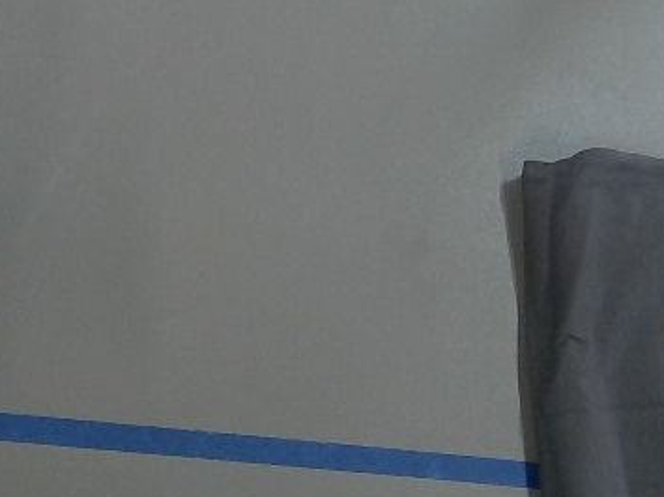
Camera distance of the spot at pixel (361, 258)?
[1] 17.3 cm
[2] 36.2 cm
Answer:
2
Of the spot at pixel (17, 486) and the spot at pixel (365, 122), is the latter farther from the camera?
[1] Yes
[2] No
Answer:
1
Would the spot at pixel (565, 96) be farther from the viewpoint than the spot at pixel (17, 294)?
[1] Yes
[2] No
Answer:
1
In this picture, how far from the camera is the spot at pixel (496, 361)?
[1] 57.0 cm
[2] 90.7 cm
[3] 22.5 cm
[4] 35.8 cm
Answer:
4
Tell me the distance from the camera to the spot at pixel (43, 217).
[1] 70.3 cm
[2] 34.6 cm
Answer:
2
